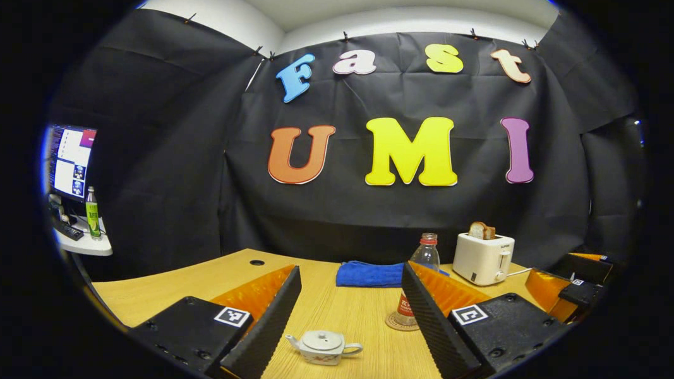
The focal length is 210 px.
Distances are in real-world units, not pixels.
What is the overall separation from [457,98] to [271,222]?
0.95 m

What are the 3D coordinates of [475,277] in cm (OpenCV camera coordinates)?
(35.8, 27.3, 38.4)

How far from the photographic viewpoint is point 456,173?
0.59 metres

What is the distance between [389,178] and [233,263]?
62.3cm

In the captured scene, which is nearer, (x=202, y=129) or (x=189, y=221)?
(x=189, y=221)

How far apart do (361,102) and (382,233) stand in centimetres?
59.6

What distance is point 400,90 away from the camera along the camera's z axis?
2.326ft

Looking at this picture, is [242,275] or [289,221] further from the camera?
[289,221]

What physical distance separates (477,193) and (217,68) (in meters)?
1.40

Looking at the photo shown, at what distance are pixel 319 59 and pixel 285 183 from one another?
818mm

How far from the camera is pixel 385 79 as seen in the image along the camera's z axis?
2.435 feet

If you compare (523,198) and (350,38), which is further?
(350,38)

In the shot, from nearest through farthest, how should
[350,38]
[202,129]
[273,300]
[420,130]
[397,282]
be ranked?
[273,300] < [397,282] < [420,130] < [202,129] < [350,38]

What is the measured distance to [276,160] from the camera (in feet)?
2.69

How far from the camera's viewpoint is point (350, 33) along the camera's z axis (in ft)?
2.96

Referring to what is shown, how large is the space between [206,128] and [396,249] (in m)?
1.00

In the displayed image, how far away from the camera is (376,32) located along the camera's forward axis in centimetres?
82.9

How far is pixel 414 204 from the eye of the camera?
0.62 m

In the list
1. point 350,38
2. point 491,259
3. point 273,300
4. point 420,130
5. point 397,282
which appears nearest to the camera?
point 273,300

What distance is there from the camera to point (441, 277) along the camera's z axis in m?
0.11

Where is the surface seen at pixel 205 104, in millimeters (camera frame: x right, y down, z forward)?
(-654, -453, 732)

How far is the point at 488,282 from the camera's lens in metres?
0.35

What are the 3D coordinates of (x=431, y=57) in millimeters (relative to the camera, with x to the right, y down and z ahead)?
(433, -719, 672)
